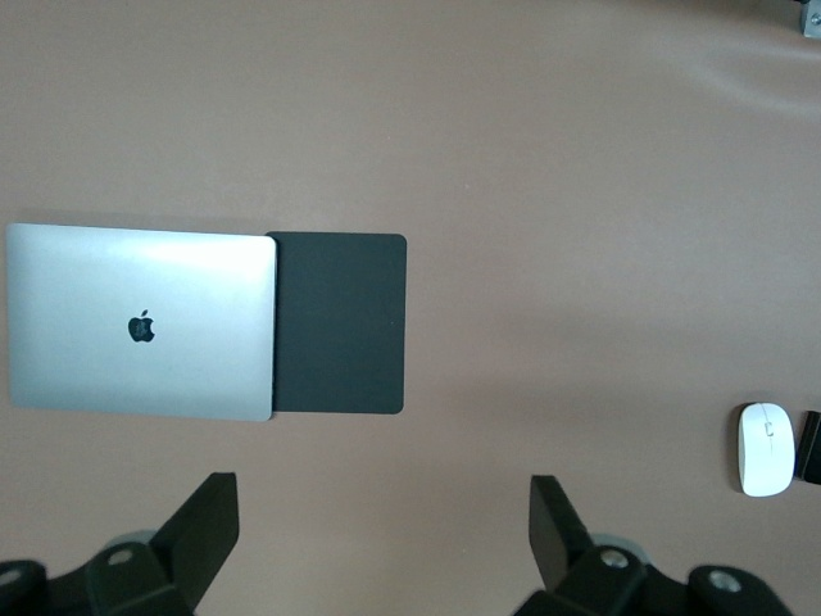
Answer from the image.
**Question:** For someone standing across from the camera and looking straight back at it, is the mouse at column 765, row 429 to the left or right of the laptop at column 132, row 321? Format: JSON
**Answer:** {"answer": "left"}

**Question:** If a robot mixed up left and right and fetched what it thought was the left one of the laptop at column 132, row 321 and the mouse at column 765, row 429 in this image, which would it bring, the mouse at column 765, row 429 or the laptop at column 132, row 321? Format: JSON
**Answer:** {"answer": "the mouse"}

**Question:** Treated as a south-up map, would the mouse at column 765, row 429 lie to the south of the laptop at column 132, row 321? Format: JSON
**Answer:** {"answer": "no"}

**Question:** To describe the laptop at column 132, row 321 compared to the mouse at column 765, row 429 in real life, which word is inaccurate, smaller or bigger? Format: JSON
**Answer:** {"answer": "smaller"}

**Question:** Holding which one near the lens would still let the robot see more of the scene, the laptop at column 132, row 321 or the mouse at column 765, row 429? Format: JSON
**Answer:** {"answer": "the mouse"}

